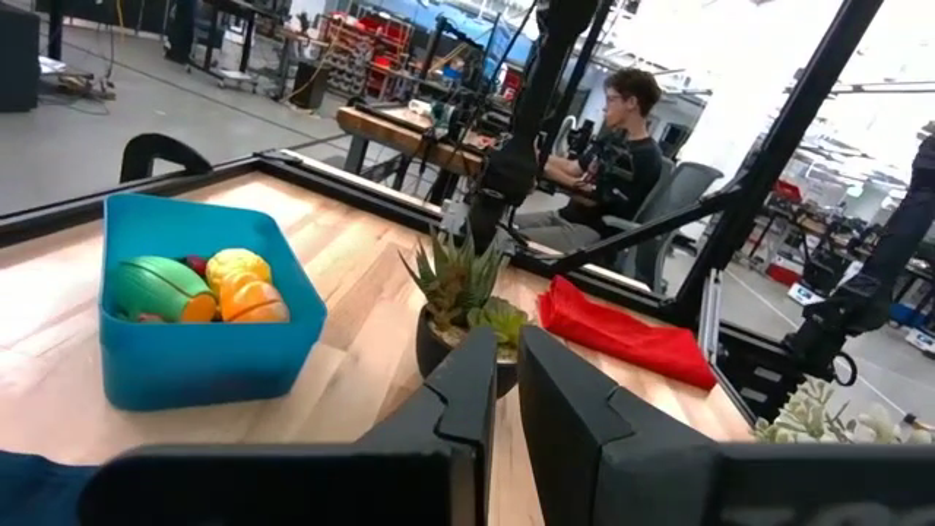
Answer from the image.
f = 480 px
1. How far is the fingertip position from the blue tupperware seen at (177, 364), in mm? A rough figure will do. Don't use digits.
Two hundred forty-three millimetres
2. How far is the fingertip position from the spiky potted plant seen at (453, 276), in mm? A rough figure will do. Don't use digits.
Two hundred seventy-seven millimetres
